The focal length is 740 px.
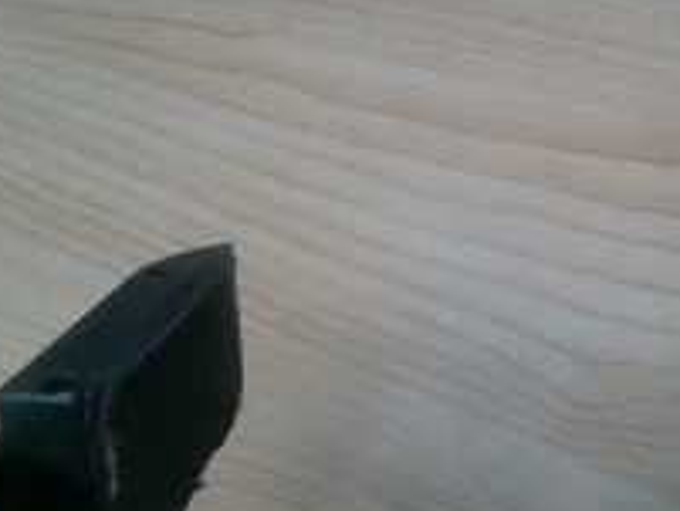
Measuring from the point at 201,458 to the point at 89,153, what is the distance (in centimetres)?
13.0

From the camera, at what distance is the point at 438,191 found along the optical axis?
0.538ft

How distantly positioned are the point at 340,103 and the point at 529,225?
65mm

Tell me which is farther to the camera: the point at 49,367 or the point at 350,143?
the point at 350,143

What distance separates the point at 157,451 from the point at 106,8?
20.2cm

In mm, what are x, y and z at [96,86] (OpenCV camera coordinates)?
(-67, -48, 218)

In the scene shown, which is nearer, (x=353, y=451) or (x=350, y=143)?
(x=353, y=451)

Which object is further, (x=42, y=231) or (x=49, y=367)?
(x=42, y=231)

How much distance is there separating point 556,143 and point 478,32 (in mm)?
50

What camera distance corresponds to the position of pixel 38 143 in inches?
8.10

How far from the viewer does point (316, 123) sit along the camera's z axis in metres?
0.188

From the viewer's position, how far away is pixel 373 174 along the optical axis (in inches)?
6.75

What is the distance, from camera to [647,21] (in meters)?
0.186

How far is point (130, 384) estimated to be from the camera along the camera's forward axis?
0.234 feet

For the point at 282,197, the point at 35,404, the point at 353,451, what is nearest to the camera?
the point at 35,404

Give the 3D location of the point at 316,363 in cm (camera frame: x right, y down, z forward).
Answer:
(-0.4, 2.1, 14.3)

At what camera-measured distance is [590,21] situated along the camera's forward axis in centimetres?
19.1

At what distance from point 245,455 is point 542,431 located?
0.053 meters

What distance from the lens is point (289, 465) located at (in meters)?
0.131

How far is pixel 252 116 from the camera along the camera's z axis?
0.639ft

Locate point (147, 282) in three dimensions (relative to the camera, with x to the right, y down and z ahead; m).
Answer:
(-0.022, 0.003, 0.088)

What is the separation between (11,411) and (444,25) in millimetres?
166

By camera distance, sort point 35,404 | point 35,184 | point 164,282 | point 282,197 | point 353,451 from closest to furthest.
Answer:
point 35,404 < point 164,282 < point 353,451 < point 282,197 < point 35,184
